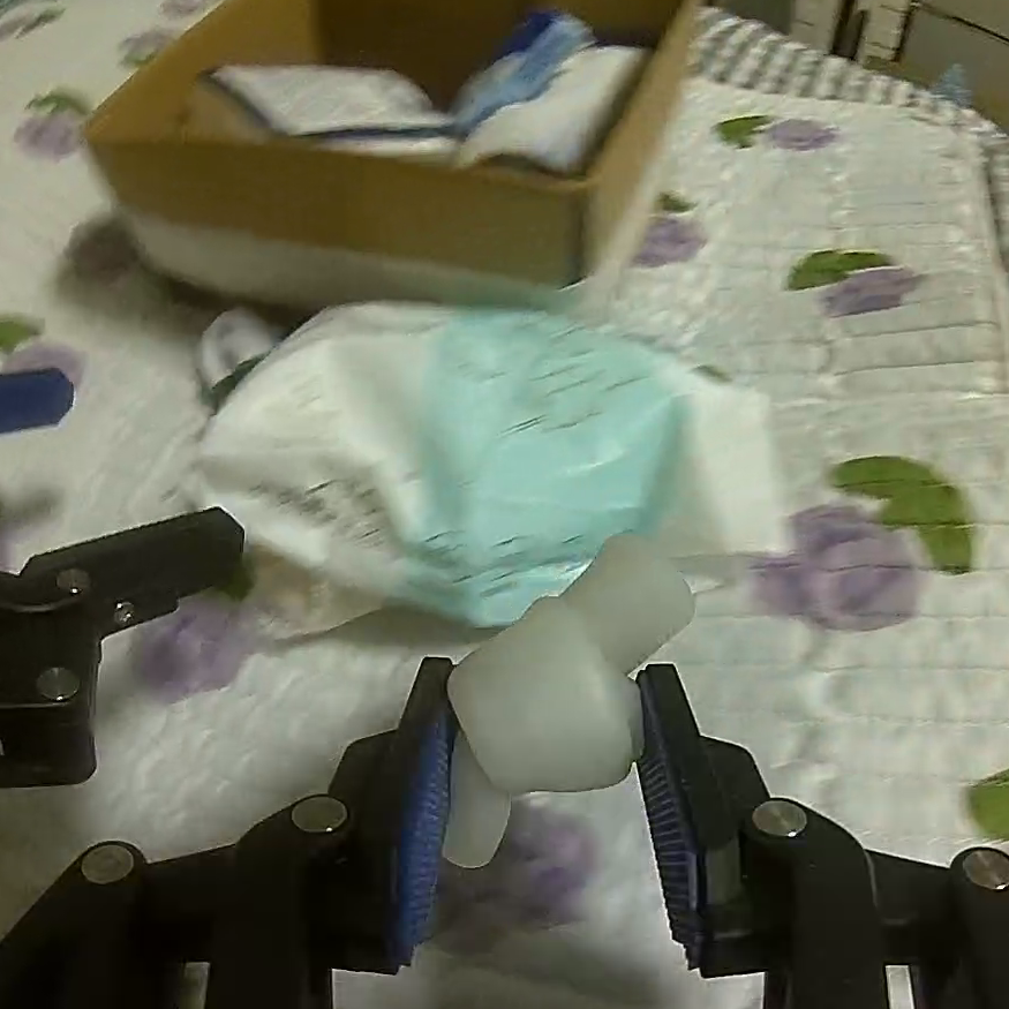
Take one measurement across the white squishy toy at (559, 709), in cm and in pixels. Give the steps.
Physical span ≈ 3.2 cm
Edges: (499, 632), (617, 784)
Apparent span = √((617 − 499)² + (784 − 632)²) = 192 px
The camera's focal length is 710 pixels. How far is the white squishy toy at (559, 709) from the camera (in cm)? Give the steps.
Depth = focal length × physical span ÷ apparent span = 710 × 3.2 ÷ 192 = 11.8 cm
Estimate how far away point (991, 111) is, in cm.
131.4
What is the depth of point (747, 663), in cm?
16.8
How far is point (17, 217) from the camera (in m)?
0.29
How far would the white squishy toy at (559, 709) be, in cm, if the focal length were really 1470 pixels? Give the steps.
Depth = focal length × physical span ÷ apparent span = 1470 × 3.2 ÷ 192 = 24.5 cm
